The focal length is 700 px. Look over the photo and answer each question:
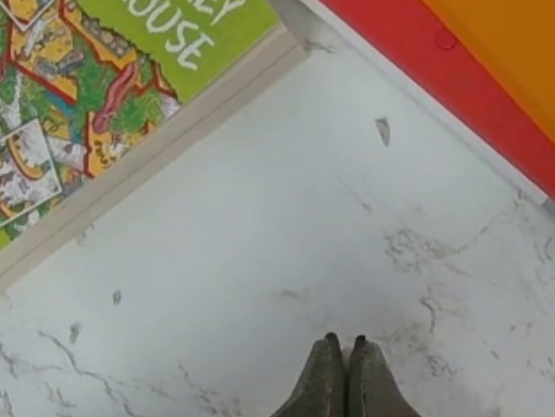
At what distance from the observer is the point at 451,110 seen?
27.2cm

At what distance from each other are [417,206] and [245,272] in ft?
0.263

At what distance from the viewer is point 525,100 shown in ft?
0.861

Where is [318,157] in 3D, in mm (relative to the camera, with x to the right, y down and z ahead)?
(18, -22, 305)

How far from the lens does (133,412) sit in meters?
0.312

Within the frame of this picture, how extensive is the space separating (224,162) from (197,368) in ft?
0.303

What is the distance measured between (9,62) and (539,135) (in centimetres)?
23.6

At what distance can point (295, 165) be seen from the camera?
308mm

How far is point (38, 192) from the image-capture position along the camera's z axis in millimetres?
314

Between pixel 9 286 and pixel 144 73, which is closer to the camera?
pixel 144 73

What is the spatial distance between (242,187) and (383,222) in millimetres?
66

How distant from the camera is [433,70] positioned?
278 mm

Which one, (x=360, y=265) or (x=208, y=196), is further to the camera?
(x=208, y=196)

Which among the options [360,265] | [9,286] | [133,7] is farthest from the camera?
[9,286]

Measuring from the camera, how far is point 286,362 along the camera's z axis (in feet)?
0.962

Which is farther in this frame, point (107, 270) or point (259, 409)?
point (107, 270)

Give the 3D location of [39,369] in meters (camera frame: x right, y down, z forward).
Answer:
(-0.110, 0.075, 0.331)

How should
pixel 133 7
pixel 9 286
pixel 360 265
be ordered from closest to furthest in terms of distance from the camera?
pixel 360 265, pixel 133 7, pixel 9 286

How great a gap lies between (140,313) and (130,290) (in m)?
0.012

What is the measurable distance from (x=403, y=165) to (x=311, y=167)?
4.1 centimetres

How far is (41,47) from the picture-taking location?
330mm

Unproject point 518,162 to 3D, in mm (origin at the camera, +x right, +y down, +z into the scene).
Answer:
(93, -18, 259)

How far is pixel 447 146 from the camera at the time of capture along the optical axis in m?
0.288
